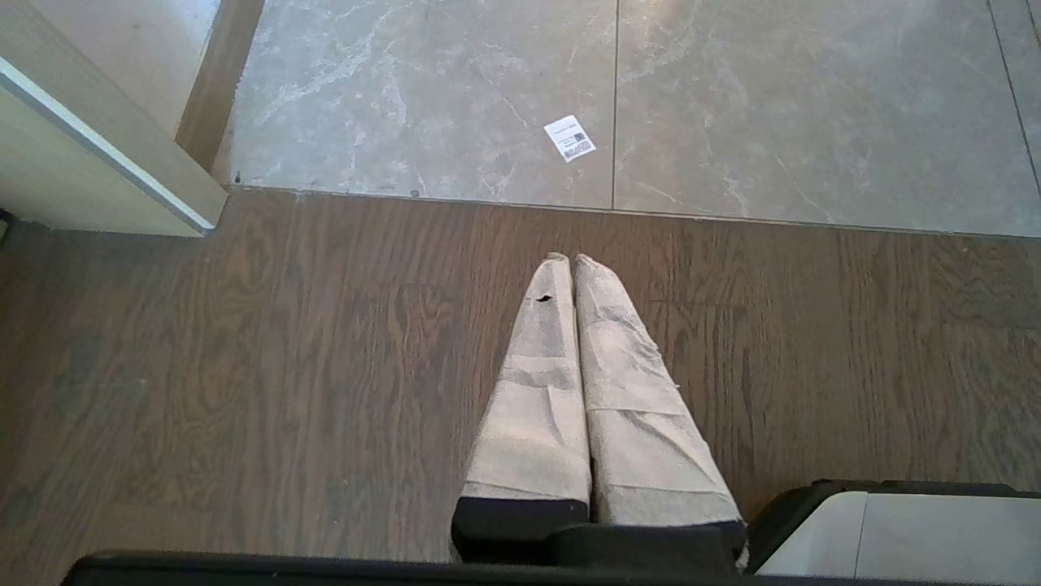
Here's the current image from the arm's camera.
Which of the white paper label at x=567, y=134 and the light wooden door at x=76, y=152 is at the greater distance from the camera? The more distant is the white paper label.
